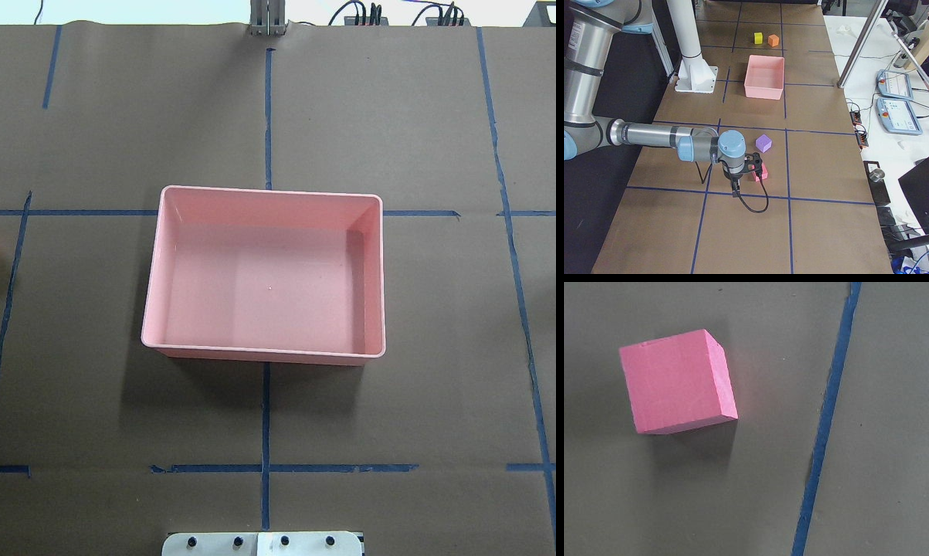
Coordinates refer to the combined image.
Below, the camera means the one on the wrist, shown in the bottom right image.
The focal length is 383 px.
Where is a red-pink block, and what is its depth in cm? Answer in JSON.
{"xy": [676, 380], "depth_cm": 26.4}
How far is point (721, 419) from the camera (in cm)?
30.1
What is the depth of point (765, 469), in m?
0.325
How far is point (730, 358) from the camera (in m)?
0.323
